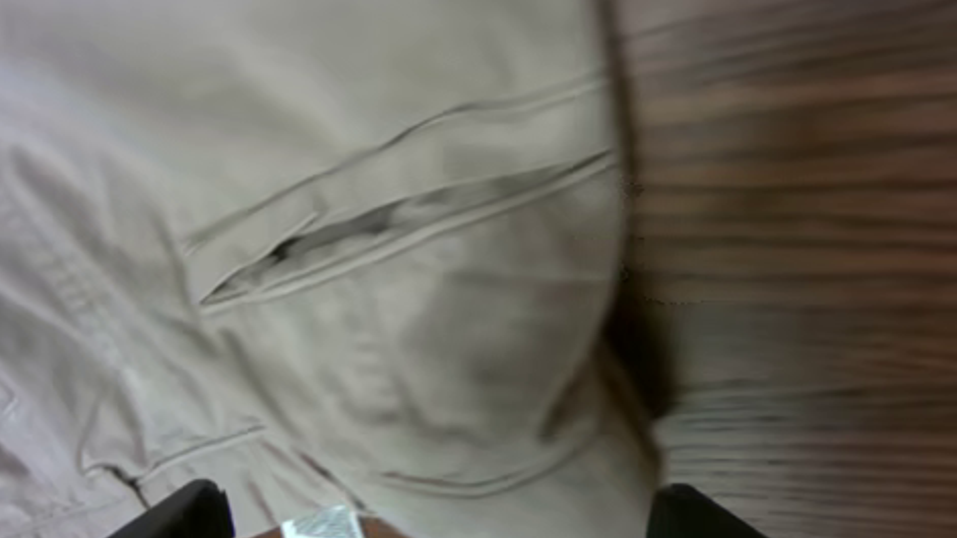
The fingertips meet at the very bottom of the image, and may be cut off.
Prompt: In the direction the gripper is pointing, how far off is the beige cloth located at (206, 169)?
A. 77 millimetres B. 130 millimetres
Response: B

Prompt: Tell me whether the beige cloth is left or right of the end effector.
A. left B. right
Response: A

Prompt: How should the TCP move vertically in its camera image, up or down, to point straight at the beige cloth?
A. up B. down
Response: A

